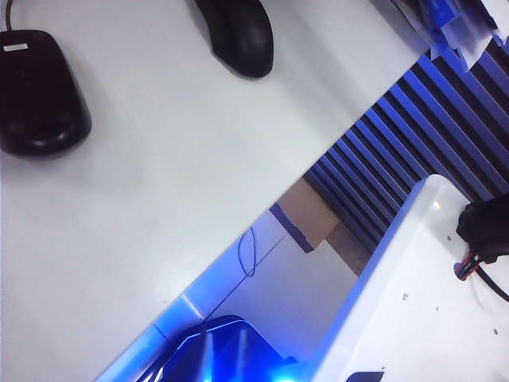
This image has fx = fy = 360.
TCP aim correction toward the upside-down mouse located at (36,91) (millimetres; positive means right and up) ... -132, 25
